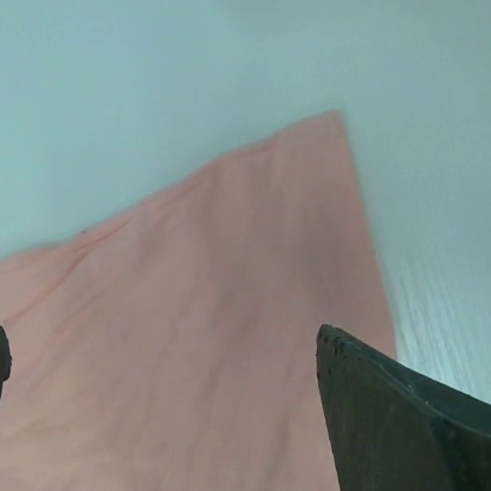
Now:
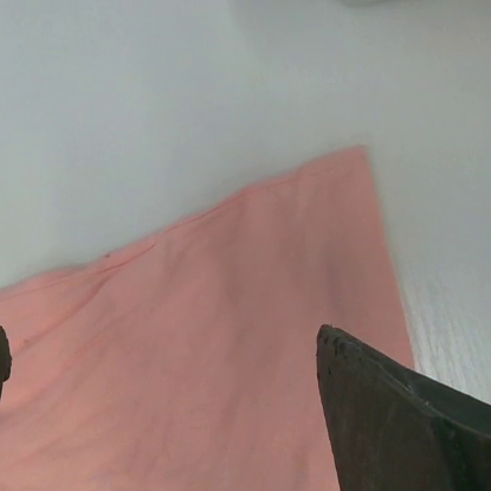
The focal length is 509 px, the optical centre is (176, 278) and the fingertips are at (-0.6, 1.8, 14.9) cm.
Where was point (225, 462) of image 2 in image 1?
[207, 434]
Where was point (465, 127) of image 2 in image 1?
[442, 89]
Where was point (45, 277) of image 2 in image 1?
[22, 256]
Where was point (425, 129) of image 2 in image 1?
[401, 92]
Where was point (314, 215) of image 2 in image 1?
[290, 184]
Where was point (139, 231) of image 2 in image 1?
[115, 206]
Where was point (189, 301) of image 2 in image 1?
[167, 274]
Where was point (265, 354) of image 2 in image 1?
[245, 326]
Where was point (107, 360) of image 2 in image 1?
[87, 336]
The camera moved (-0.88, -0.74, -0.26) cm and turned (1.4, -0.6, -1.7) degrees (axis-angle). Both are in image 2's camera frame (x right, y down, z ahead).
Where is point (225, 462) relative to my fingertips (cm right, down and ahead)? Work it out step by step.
In image 1: (207, 434)
Lens distortion: small
With the camera's turn undone = (207, 434) rotated by (-1.4, 0.6, 1.7) degrees = (208, 449)
Disparity in x = 208 - 225 = -17 px
Pixels from centre = 208 - 176 = 32 px
Depth = (focal length × move right - pixels from centre × move ahead) / disparity = (509 × (-0.88) - 32 × (-0.26)) / (-17) = (-447.92 - (-8.32)) / (-17) = -439.6 / (-17) = 25.9 cm
Right of the camera = (x - centre x) × depth / focal length = (225 - 176) × 25.9 / 509 = 2.5 cm
Down from the camera = (y - centre y) × depth / focal length = (462 - 278) × 25.9 / 509 = 9.4 cm
From the fingertips = (right, down, depth) - fingertips = (2.5, 9.4, 25.9) - (-0.6, 1.8, 14.9) = (3.1, 7.6, 11.0) cm
Would closing now pinch that exact spot? no
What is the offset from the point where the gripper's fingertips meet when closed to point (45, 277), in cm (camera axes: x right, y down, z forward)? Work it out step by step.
In image 1: (22, 256)
Lens distortion: small
With the camera's turn undone = (22, 256) rotated by (-1.4, 0.6, 1.7) degrees = (28, 264)
Disparity in x = 28 - 45 = -17 px
Pixels from centre = 28 - 176 = -148 px
Depth = (focal length × move right - pixels from centre × move ahead) / disparity = (509 × (-0.88) - (-148) × (-0.26)) / (-17) = (-447.92 - 38.48) / (-17) = -486.4 / (-17) = 28.6 cm
Right of the camera = (x - centre x) × depth / focal length = (45 - 176) × 28.6 / 509 = -7.4 cm
Down from the camera = (y - centre y) × depth / focal length = (277 - 278) × 28.6 / 509 = -0.1 cm
From the fingertips = (right, down, depth) - fingertips = (-7.4, -0.1, 28.6) - (-0.6, 1.8, 14.9) = (-6.8, -1.9, 13.7) cm
Would closing now pinch that exact spot? no
